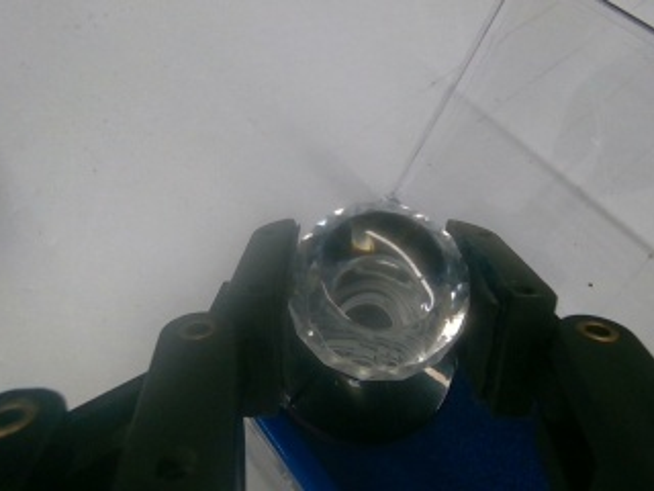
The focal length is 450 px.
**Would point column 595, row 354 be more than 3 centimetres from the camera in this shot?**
yes

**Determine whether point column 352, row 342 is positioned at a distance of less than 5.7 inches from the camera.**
yes

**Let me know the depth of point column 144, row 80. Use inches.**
8.4 inches

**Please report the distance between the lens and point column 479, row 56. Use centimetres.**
22.4 centimetres

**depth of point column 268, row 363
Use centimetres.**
7.8 centimetres

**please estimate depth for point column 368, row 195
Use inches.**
7.2 inches

